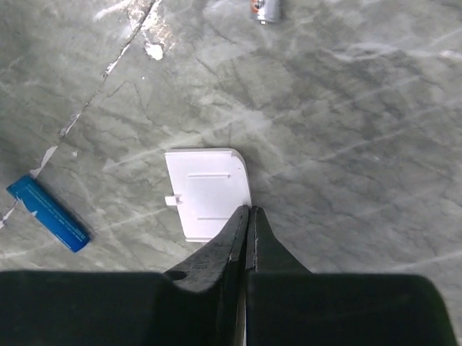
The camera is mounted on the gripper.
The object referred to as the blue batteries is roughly 42 millimeters long.
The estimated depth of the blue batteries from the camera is 154 millimeters.
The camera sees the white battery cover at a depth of 147 millimeters.
